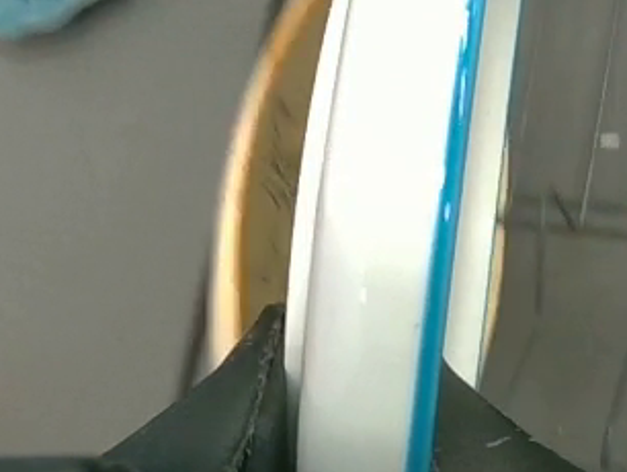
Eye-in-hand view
### distance from camera to the spot at (146, 282), in millimeters? Leave out the unit.
427

### Does the spot at (562, 167) lie farther from the camera than the spot at (199, 120)? Reply YES or NO.
NO

### How much farther off is the spot at (35, 40) than the spot at (580, 462), in millimeters? Leave out the unit.
219

### Does the camera see the spot at (52, 54) at a greater distance than the spot at (621, 50)? Reply YES or NO.
YES

